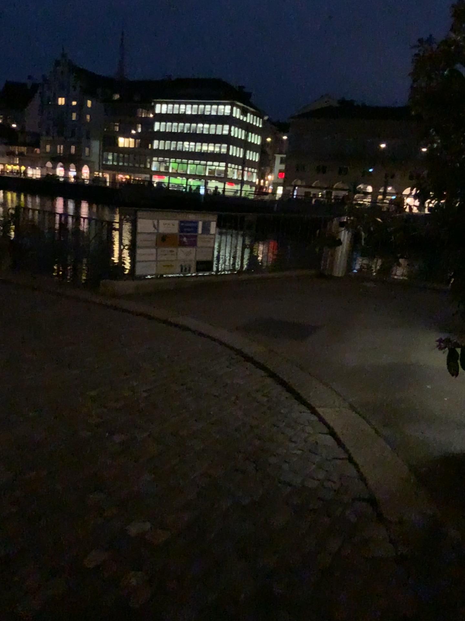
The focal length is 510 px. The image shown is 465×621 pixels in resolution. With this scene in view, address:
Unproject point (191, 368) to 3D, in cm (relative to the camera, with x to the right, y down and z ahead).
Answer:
(-34, 55, 435)

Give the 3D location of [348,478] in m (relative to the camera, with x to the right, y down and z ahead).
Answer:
(0.62, 0.91, 2.70)

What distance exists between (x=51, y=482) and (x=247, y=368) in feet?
7.69

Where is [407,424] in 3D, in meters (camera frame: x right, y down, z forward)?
(1.18, 0.81, 3.45)

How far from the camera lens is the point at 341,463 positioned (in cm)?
286

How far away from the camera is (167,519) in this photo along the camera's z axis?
2180 mm

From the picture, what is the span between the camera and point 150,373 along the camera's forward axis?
410cm

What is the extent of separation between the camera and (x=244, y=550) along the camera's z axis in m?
2.03

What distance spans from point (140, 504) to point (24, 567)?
566 mm

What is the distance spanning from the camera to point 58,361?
13.7 ft

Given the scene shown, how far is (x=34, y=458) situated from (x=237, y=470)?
3.37 feet

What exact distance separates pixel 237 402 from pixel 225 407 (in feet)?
0.45

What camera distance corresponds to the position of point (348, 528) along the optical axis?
225 cm

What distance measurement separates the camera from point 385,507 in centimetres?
244

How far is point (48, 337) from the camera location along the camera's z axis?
192 inches

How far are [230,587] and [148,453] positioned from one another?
1.07 m

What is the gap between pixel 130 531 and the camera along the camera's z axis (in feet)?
6.77
